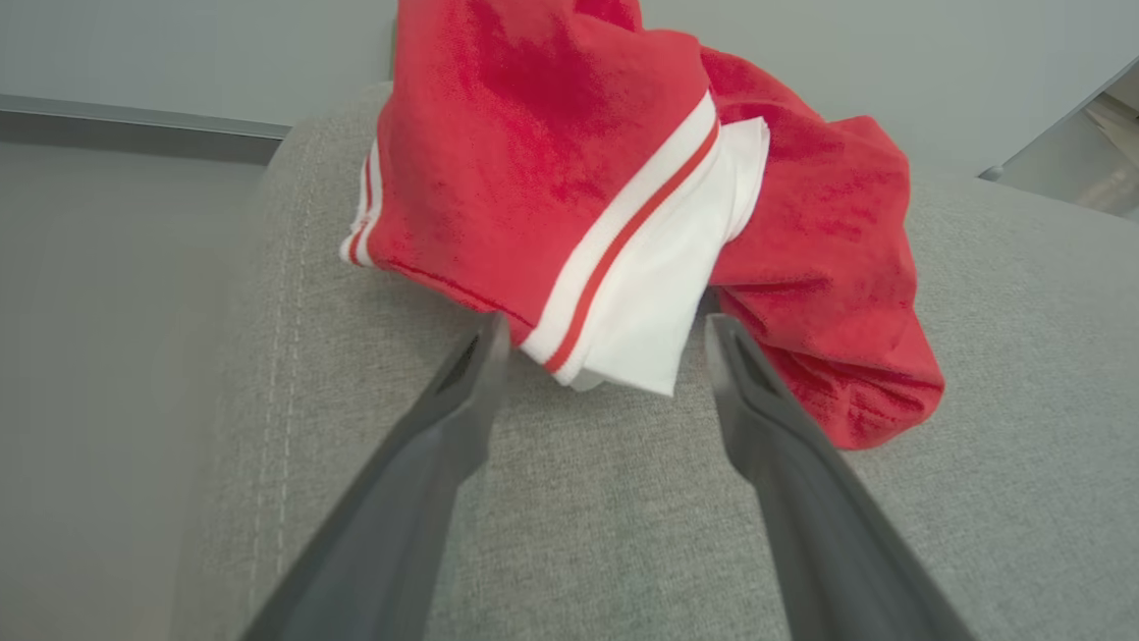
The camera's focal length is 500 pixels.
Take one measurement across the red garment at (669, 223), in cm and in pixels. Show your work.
Real span ≈ 21.3 cm
Endpoints: (395, 68), (941, 377)
Span in the image = √((941 - 395)² + (377 - 68)²) = 627 px
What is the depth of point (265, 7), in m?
0.44
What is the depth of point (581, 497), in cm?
15.2
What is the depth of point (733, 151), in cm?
17.6
